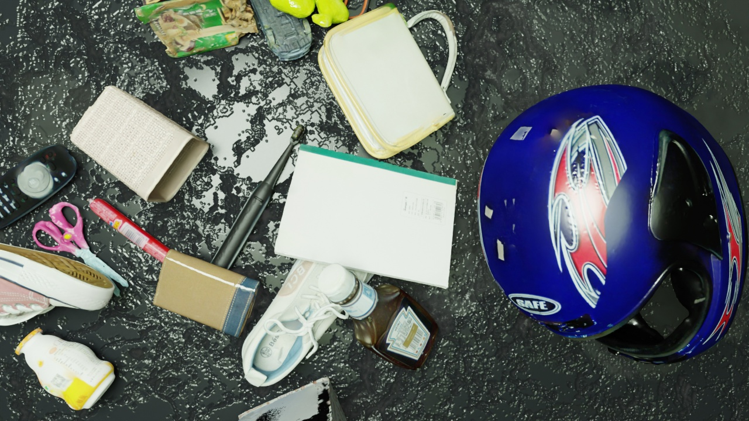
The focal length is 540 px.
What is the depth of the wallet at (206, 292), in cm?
65.3
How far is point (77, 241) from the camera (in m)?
0.651
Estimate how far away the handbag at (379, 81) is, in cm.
66.8
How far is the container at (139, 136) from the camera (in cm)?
62.3
